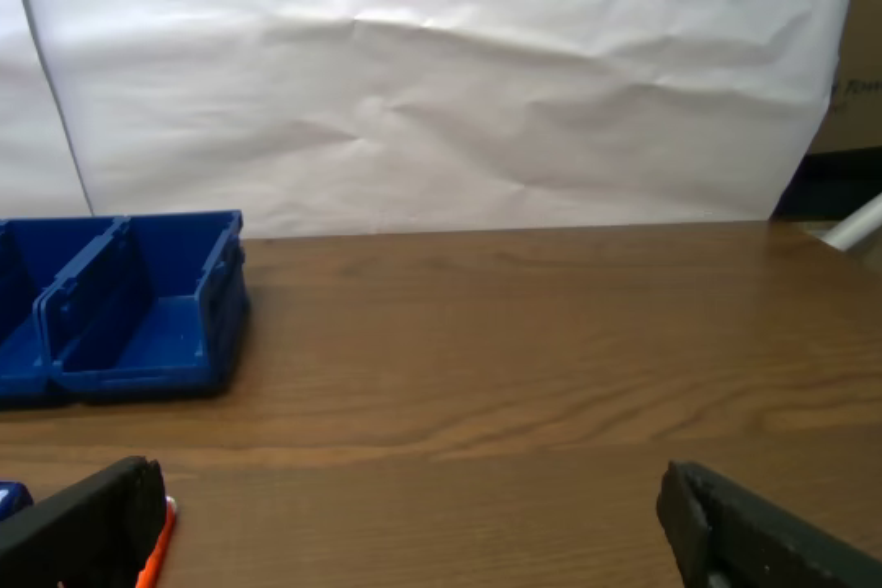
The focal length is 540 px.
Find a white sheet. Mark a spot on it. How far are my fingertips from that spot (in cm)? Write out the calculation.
Where the fingertips would meet: pixel (418, 463), depth ≈ 9.9 cm
White sheet: pixel (334, 115), depth ≈ 53.0 cm
Forward = object depth − fingertip depth = 53.0 − 9.9 = 43.1 cm
Right of the fingertips ≈ -8.2 cm
Down from the fingertips ≈ -21.3 cm
Distance = √(forward² + right² + down²) = √(43.1² + (-8.2)² + (-21.3)²) = 48.8 cm
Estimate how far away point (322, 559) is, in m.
0.265
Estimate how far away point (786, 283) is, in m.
0.524
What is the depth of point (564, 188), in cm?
60.5
